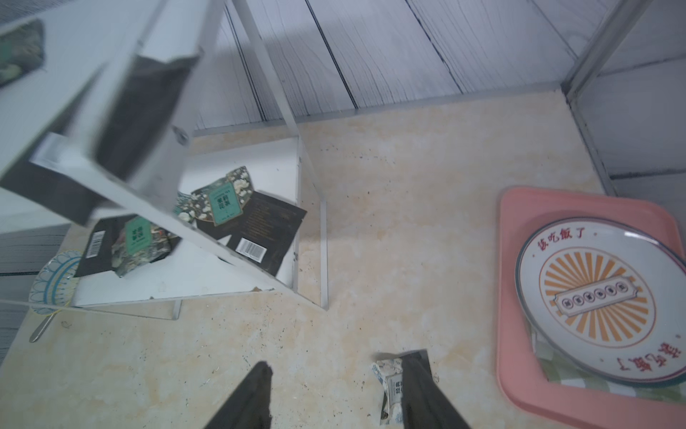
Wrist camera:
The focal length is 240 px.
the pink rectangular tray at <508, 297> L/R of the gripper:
Right.
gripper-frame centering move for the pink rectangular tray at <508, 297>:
24.2 cm to the right, then 14.8 cm down.
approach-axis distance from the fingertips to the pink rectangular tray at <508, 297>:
20.6 cm.
